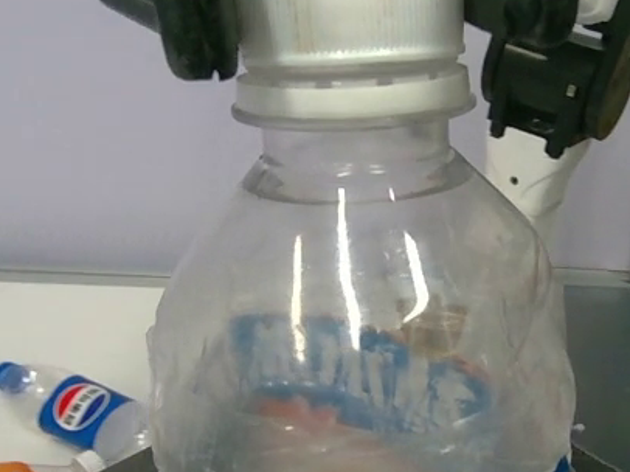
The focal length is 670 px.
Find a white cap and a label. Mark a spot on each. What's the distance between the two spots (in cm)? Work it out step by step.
White cap: pixel (349, 14), depth ~ 7.2 cm
Label: pixel (79, 406), depth ~ 64.8 cm
Difference across the image ~ 32.5 cm
Depth difference = 64.8 - 7.2 = 57.6 cm
Total distance = sqrt(difference across the image**2 + depth difference**2) = sqrt(32.5**2 + 57.6**2) = 66.1 cm
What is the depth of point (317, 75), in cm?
7.6
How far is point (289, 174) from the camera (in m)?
0.08
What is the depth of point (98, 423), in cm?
63.7
